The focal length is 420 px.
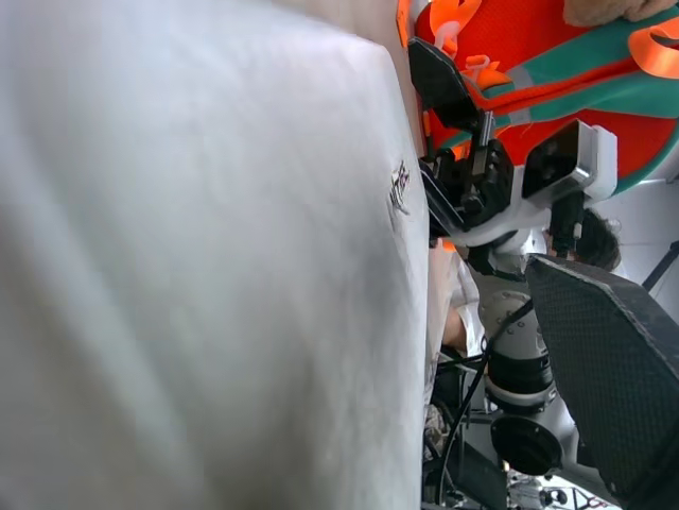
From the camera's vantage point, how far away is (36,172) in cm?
8.4

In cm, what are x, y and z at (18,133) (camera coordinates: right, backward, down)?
(-6.5, -8.3, -2.5)

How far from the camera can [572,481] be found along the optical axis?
352mm

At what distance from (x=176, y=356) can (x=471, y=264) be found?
0.836 ft

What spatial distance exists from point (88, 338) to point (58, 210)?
0.029 m

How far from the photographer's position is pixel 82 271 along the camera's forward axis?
7.5 centimetres

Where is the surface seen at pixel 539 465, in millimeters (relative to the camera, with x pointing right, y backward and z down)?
(178, -369, 187)

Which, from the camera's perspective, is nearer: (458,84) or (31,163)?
(31,163)

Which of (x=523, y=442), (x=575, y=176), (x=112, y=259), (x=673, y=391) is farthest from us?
(x=523, y=442)

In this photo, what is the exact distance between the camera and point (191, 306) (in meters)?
0.091

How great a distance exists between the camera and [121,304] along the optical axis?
0.261 feet

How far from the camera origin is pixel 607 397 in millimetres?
68

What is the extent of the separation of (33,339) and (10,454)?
18 millimetres

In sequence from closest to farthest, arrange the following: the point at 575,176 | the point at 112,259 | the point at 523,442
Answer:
the point at 112,259 < the point at 575,176 < the point at 523,442

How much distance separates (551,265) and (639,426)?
3.6 cm

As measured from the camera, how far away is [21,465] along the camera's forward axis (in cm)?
6.7

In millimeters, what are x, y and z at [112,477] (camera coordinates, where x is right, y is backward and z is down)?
(-42, -77, 41)

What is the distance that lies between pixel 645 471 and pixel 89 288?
9.6cm

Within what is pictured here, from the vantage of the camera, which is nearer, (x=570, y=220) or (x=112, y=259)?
(x=112, y=259)

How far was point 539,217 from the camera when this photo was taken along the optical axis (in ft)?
0.779

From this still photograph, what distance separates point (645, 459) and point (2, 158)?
0.404ft

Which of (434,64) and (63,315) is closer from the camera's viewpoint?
(63,315)

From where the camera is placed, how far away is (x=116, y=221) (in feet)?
0.269
